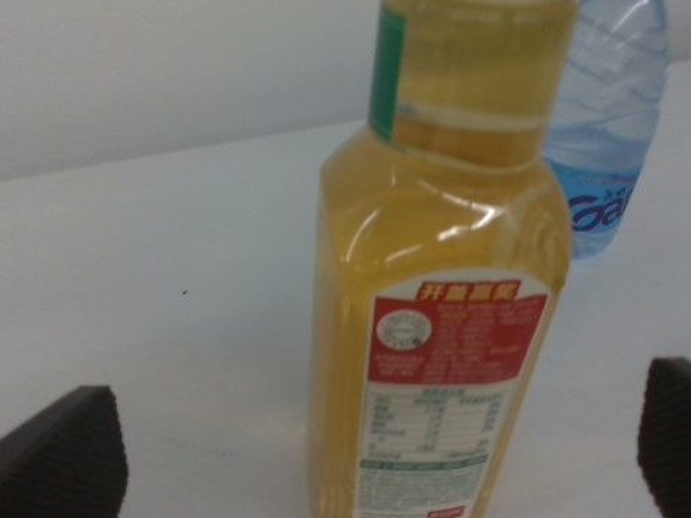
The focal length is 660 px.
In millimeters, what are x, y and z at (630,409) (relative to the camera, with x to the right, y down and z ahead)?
(125, 66, 289)

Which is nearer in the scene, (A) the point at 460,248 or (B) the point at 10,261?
(A) the point at 460,248

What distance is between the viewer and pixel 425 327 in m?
0.16

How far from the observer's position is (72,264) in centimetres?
35.3

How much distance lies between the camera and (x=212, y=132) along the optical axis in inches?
19.77

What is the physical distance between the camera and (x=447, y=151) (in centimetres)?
16.3

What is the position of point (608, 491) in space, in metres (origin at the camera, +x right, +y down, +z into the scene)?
(0.103, 0.091, 0.257)

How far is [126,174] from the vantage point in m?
0.42

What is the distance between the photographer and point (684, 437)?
0.10 meters

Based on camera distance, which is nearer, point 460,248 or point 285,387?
point 460,248

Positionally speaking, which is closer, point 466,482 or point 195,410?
point 466,482

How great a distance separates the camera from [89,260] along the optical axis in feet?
1.17

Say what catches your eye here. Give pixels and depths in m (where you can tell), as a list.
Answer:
- yellow juice bottle (441, 302): 0.151 m
- water bottle (612, 129)

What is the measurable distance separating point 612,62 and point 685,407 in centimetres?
23.7

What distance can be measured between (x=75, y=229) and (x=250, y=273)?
0.352 ft

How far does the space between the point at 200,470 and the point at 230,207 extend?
180 mm

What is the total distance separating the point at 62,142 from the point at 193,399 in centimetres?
25.5

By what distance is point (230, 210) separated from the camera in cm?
39.7
